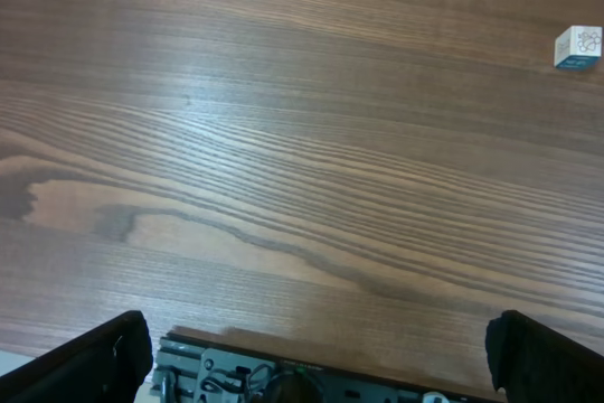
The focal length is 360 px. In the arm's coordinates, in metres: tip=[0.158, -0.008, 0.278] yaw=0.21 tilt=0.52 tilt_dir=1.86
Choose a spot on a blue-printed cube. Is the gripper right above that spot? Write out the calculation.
Blue-printed cube: at (578, 44)
Where the gripper would land: (337, 252)
Offset right in the picture ≈ 0.239 m
Offset up in the picture ≈ 0.209 m
Picture right, in the arm's axes = (cos(yaw), sin(yaw)) = (cos(0.21), sin(0.21)) = (0.978, 0.208)
Picture up, in the arm's axes = (-sin(yaw), cos(yaw)) = (-0.208, 0.978)
Move = offset right * picture right + offset up * picture up = 0.239 * (0.978, 0.208) + 0.209 * (-0.208, 0.978) = (0.190, 0.254) m
Target = tip + move = (0.158, -0.008) + (0.190, 0.254) = (0.348, 0.246) m
Distance to move = sqrt(0.190^2 + 0.254^2) = 0.317 m
Lined up (within 0.02 m)? 0.317 >= 0.02, so no
